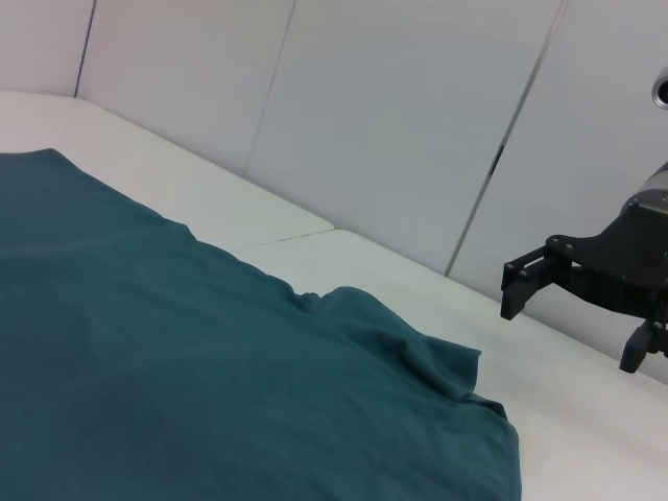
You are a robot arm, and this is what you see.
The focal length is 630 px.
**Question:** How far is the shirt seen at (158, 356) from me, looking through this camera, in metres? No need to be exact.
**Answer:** around 0.47m

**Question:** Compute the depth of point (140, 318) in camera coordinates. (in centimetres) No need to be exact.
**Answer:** around 51cm

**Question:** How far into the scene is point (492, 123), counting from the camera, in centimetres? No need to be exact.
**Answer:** around 86cm

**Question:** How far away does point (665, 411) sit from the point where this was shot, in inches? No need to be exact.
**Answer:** around 28in

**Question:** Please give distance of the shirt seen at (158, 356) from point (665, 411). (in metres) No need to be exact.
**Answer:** around 0.56m

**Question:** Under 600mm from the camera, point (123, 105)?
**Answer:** no

